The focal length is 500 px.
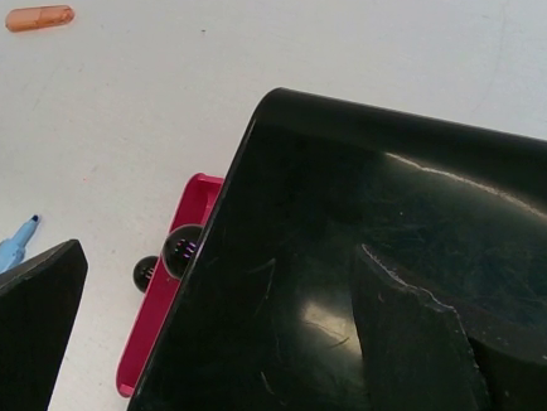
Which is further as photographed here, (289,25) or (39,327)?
(289,25)

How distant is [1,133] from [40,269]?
465mm

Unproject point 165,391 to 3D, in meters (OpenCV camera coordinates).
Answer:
(-0.043, 0.074, 0.195)

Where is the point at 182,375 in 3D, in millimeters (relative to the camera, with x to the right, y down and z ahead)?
(-37, 68, 196)

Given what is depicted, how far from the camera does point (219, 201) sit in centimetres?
22.3

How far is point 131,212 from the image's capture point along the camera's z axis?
0.44m

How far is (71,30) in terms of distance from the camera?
21.32 inches

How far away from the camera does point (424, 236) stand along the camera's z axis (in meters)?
0.20

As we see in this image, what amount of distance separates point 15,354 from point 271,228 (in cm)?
12.6

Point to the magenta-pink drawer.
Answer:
(149,332)

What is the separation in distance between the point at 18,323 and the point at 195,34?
0.45 meters

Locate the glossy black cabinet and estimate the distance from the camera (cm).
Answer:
[400, 207], 20.6 cm

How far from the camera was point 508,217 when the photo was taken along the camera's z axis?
0.20m

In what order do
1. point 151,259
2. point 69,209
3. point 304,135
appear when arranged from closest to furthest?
point 304,135, point 151,259, point 69,209

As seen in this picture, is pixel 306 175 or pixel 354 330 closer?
pixel 354 330

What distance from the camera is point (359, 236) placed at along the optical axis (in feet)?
0.67

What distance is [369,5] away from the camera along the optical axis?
1.563 ft

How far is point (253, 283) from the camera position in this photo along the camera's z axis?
0.20 metres

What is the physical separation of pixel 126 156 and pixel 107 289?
0.13 metres
